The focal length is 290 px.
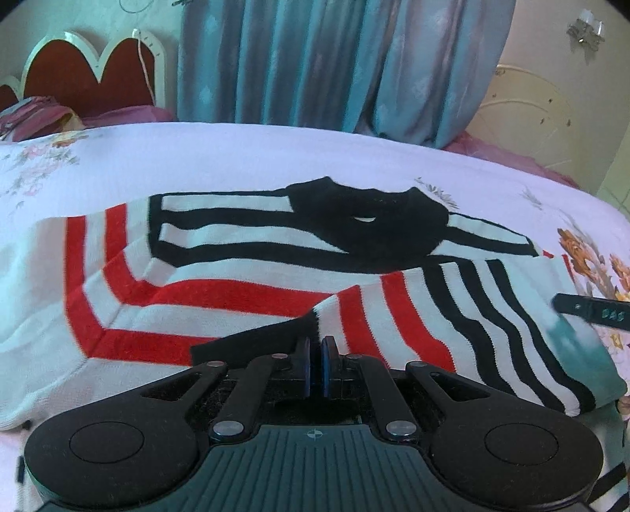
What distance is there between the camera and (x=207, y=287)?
0.17m

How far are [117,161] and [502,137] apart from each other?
5.959 feet

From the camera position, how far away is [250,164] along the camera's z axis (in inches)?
11.33

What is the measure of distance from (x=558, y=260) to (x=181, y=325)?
1.194 ft

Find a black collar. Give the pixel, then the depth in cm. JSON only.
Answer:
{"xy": [370, 229], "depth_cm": 23.6}

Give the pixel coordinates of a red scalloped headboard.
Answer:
(79,75)

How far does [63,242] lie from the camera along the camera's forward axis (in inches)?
6.63

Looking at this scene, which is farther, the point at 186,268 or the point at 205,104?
the point at 205,104

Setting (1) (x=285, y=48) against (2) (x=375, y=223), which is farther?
(1) (x=285, y=48)

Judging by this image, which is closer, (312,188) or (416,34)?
(312,188)

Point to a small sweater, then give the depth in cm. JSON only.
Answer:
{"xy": [244, 292], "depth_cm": 17.4}

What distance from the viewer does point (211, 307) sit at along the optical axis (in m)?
0.16

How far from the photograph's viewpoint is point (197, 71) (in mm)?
1026

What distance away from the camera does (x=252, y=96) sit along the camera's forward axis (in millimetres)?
1147

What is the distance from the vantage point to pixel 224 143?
314 millimetres

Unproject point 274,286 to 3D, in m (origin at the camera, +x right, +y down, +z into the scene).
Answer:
(-0.025, 0.009, 0.182)

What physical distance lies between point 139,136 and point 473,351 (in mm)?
432

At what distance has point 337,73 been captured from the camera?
1.11 metres

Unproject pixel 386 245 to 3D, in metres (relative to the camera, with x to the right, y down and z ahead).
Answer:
(0.056, -0.020, 0.227)

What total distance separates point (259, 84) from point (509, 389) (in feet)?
4.52
